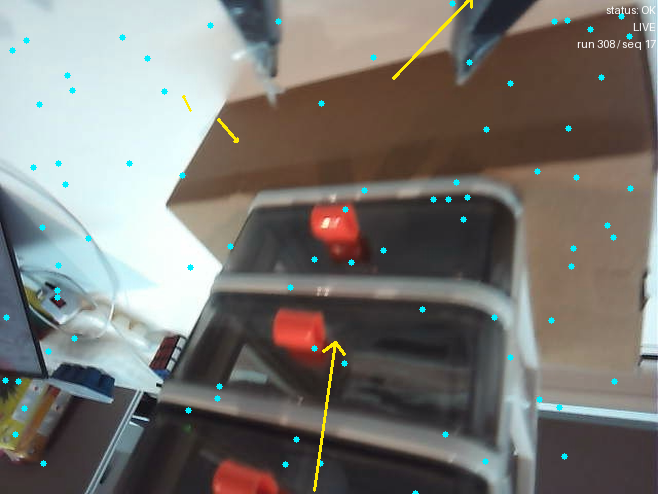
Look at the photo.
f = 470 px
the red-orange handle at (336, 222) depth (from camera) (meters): 0.191
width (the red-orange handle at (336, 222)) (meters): 0.020
